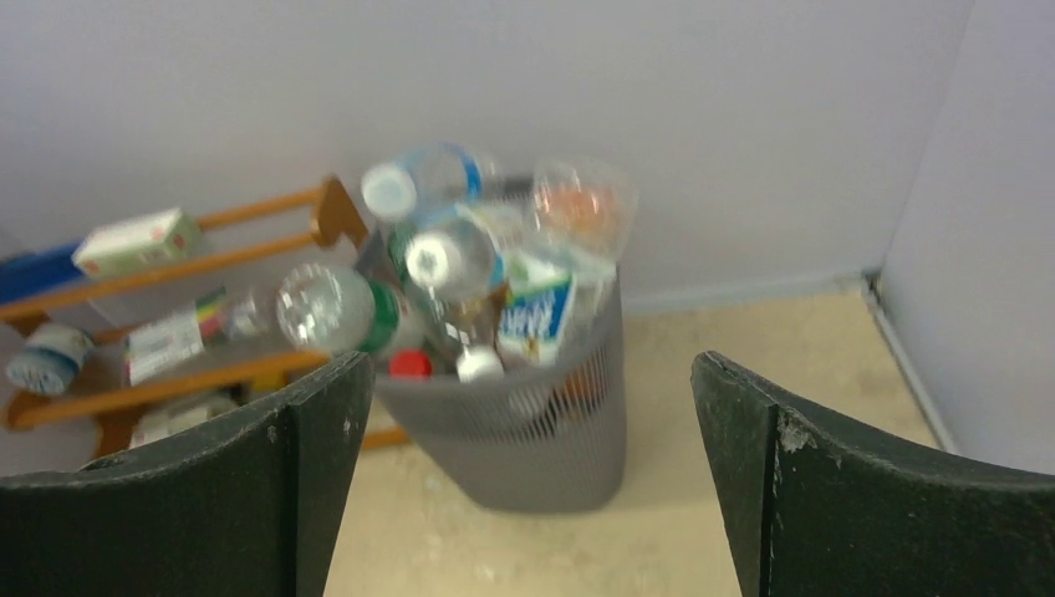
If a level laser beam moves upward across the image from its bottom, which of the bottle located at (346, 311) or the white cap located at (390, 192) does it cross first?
the bottle
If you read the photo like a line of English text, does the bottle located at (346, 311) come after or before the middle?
before
